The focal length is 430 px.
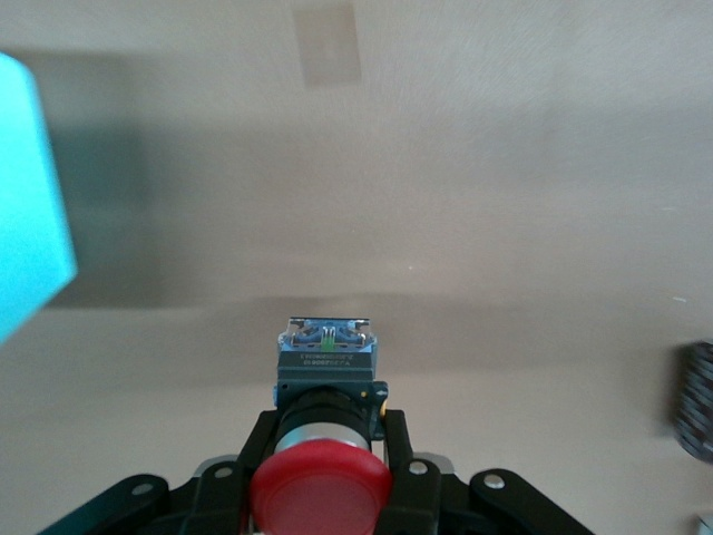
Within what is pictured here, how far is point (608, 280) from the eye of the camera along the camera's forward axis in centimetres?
21.8

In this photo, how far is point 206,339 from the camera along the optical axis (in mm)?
219

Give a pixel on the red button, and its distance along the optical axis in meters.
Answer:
(321, 490), 0.112 meters

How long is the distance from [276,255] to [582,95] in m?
0.153

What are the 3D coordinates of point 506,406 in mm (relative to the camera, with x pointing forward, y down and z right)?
(243, 76, 83)

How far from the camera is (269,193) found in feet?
0.637

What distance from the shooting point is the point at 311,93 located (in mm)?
180

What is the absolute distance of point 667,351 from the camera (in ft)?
0.772

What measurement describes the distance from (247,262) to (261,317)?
2.9 centimetres

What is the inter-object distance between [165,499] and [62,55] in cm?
17.1

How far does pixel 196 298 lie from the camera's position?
0.210 m

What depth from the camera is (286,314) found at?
216 millimetres

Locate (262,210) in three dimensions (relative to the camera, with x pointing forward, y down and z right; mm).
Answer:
(197, -28, -44)

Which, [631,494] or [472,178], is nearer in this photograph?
[472,178]

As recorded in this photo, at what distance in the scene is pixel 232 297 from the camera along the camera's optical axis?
0.694 feet

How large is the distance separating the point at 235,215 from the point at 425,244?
0.293 ft

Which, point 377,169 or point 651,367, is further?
point 651,367

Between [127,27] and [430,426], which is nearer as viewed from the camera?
[127,27]
